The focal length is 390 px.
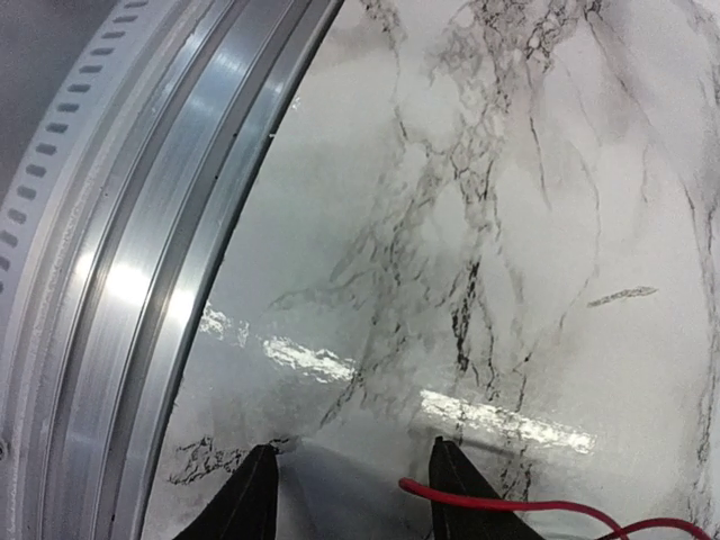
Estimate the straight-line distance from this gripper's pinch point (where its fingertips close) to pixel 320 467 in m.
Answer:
0.01

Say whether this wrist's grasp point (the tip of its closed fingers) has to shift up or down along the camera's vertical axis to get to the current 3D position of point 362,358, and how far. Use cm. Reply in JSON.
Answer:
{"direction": "up", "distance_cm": 2.7}

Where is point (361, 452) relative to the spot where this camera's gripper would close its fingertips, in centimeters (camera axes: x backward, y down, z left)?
(-0.4, -0.1, -0.2)

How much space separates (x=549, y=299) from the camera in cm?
10.2

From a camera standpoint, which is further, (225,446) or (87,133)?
(87,133)

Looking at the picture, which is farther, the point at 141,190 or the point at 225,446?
the point at 141,190

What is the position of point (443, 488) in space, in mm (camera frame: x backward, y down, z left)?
(-84, 55, -23)

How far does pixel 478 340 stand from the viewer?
0.333ft

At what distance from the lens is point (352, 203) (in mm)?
113

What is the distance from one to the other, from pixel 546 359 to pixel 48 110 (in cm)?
23.2

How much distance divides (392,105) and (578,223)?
7.0 centimetres

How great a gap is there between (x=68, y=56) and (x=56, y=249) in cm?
11.4

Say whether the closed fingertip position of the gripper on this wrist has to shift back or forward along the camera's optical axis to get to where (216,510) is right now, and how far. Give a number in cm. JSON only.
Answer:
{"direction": "back", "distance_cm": 3.1}

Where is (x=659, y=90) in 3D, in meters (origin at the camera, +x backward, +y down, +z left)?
(-0.113, -0.073, -0.128)

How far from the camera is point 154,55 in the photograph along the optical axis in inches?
5.39

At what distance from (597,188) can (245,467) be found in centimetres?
13.0

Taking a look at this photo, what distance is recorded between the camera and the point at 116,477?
103 mm

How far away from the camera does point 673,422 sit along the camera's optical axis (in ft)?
0.29

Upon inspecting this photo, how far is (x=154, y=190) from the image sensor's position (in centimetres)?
12.2

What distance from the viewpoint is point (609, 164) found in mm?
109

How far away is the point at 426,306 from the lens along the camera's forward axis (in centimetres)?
10.5

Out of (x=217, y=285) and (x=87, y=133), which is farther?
(x=87, y=133)

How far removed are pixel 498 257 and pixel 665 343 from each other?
0.07 meters

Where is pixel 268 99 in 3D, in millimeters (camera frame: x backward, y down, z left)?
(-125, -58, 29)

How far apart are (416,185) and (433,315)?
38mm
